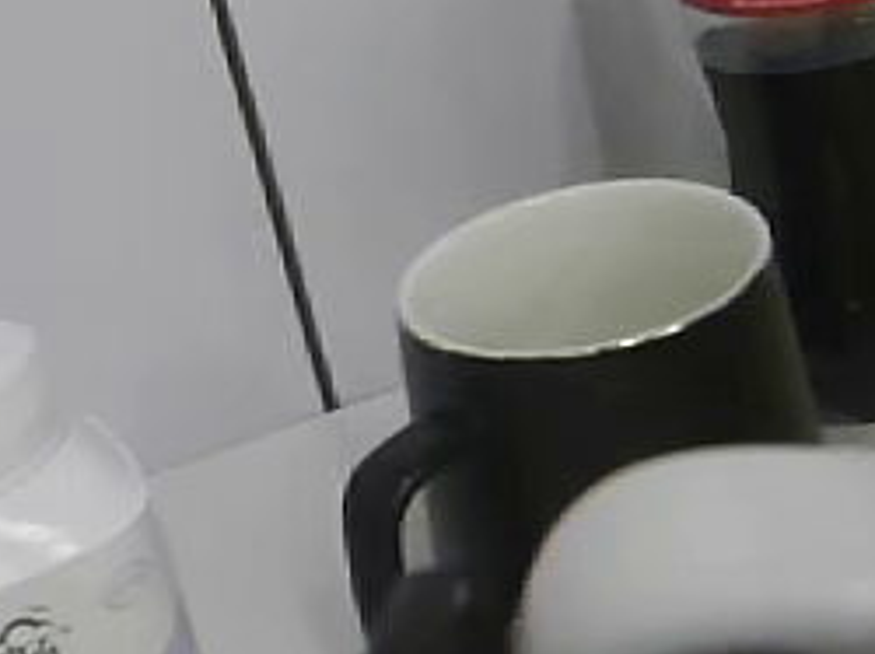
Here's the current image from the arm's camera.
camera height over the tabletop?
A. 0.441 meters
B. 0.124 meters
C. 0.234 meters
C.
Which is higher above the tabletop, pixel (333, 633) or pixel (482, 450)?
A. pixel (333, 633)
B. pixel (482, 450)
B.
